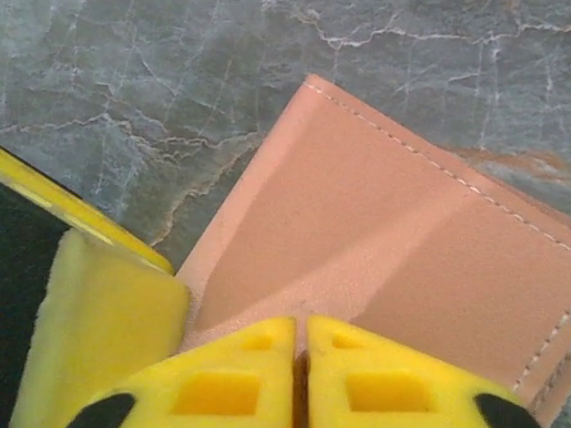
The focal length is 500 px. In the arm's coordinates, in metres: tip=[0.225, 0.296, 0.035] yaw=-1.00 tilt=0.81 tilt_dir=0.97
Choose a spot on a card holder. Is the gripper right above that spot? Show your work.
Card holder: pixel (356, 222)
Spot straight below the gripper: (342, 335)
Offset right in the picture ≈ 0.009 m
Offset up in the picture ≈ 0.023 m
Picture right, in the arm's axes = (cos(yaw), sin(yaw)) = (cos(-1.00), sin(-1.00)) = (0.540, -0.841)
Picture up, in the arm's axes = (-sin(yaw), cos(yaw)) = (0.841, 0.540)
Move = offset right · picture right + offset up · picture up = 0.009 · (0.540, -0.841) + 0.023 · (0.841, 0.540) = (0.024, 0.005) m
Target = tip + move = (0.225, 0.296) + (0.024, 0.005) = (0.249, 0.301) m
Length of the move = √(0.024² + 0.005²) = 0.025 m
Lined up (within 0.02 m)? 0.025 ≥ 0.02, so no
